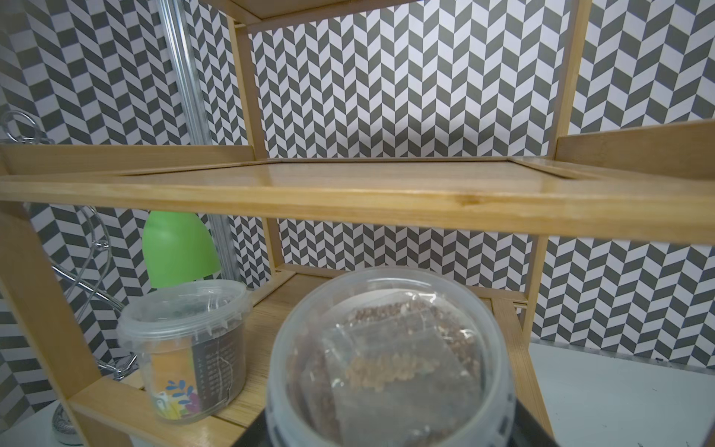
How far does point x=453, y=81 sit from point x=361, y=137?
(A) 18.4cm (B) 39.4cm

A

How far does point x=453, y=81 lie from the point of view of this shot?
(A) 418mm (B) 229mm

A

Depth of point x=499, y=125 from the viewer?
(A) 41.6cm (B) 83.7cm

A

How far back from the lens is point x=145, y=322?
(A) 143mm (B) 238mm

A

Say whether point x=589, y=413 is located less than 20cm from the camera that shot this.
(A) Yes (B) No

B

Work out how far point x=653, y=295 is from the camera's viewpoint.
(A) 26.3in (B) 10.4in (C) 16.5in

C

